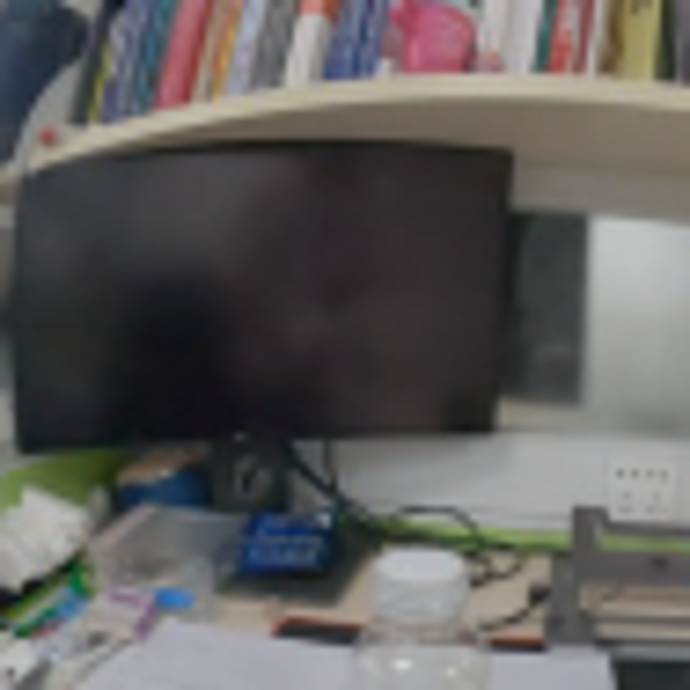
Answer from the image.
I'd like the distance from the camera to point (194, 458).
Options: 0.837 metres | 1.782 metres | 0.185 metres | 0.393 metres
0.837 metres
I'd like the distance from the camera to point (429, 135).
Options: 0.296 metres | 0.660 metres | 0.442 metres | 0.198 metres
0.660 metres
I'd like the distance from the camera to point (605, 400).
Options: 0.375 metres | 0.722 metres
0.722 metres
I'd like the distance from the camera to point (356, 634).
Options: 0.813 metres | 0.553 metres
0.553 metres
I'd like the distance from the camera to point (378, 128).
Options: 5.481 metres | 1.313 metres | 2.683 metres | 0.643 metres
0.643 metres
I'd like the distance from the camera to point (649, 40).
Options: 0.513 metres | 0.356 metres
0.513 metres
